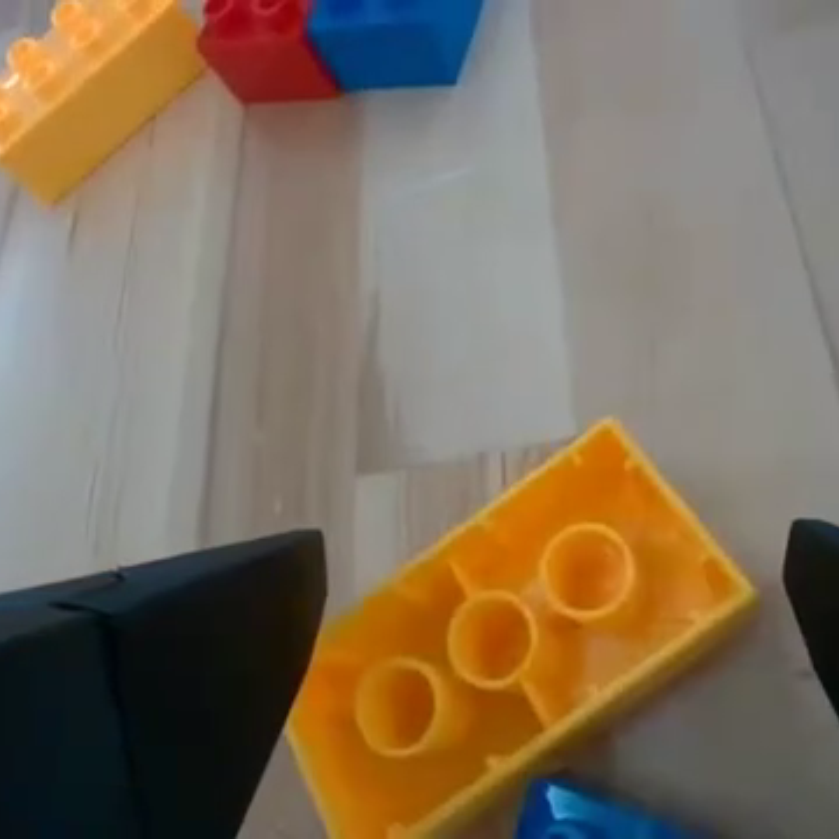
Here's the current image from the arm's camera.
- wrist-cam TCP alignment to the small orange block at <572, 595> (centimeters; use signs: + is right and down): [+0.2, +0.3]
- TCP correction for the yellow block at <89, 80> (centimeters; use signs: + is right and down): [-11.3, -7.3]
- end-effector offset to the blue block at <390, 43> (centimeters; use signs: + is right and down and forward): [-3.1, -7.9, +9.2]
- TCP lateral offset to the red block at <255, 47> (centimeters; use signs: + is right): -6.5
